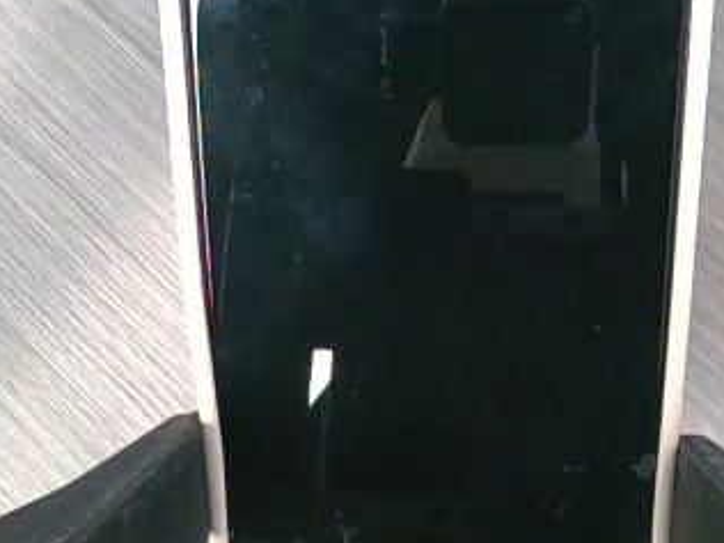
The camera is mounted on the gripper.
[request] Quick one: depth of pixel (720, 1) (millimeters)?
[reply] 285 mm or so.
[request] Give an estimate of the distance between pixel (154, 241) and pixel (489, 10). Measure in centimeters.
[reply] It's about 25.9 cm.
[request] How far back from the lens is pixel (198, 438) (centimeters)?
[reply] I'd estimate 13.9 cm.
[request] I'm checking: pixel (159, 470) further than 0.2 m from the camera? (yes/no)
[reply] No.
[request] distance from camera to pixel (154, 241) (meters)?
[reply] It's roughly 0.362 m from the lens.
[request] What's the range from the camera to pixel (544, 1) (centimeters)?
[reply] That's 12.1 cm.
